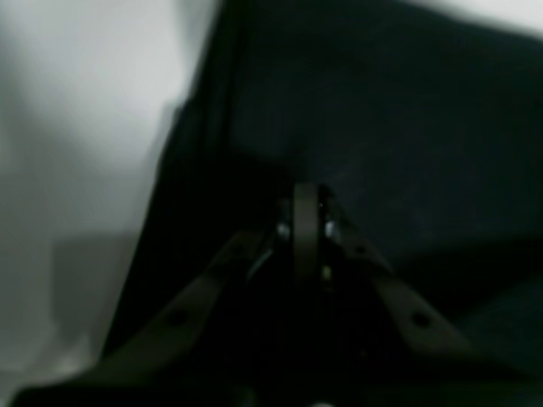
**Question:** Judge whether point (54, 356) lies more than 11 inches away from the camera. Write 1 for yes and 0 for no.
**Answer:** 0

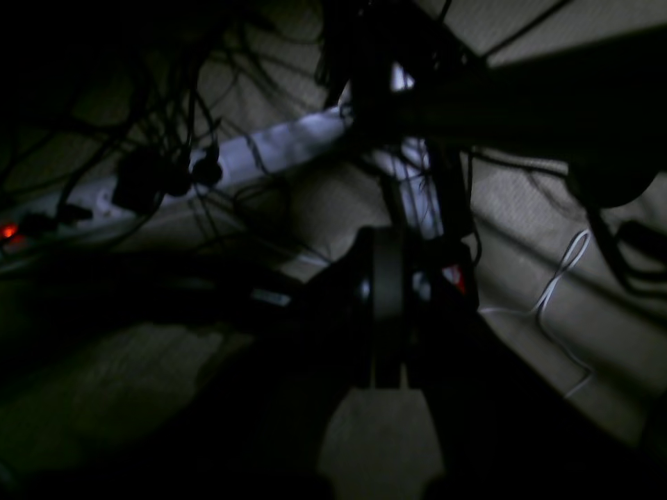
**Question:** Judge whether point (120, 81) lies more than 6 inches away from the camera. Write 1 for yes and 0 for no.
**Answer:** 1

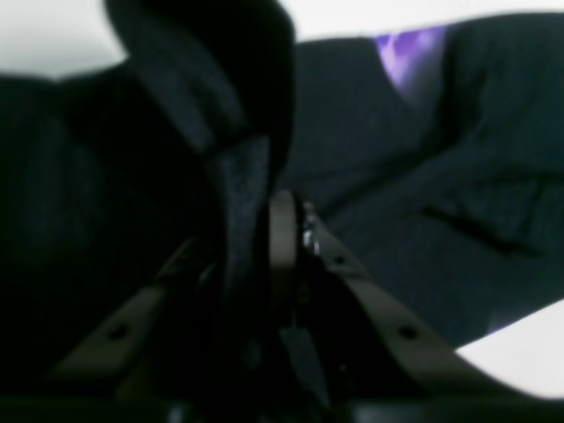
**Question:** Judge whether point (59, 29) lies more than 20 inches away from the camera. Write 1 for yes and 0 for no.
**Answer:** 0

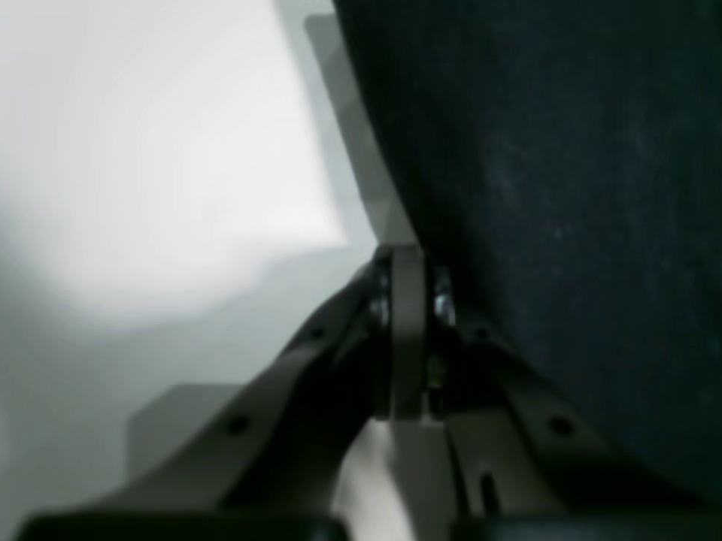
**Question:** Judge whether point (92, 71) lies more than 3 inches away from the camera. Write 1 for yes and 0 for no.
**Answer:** 1

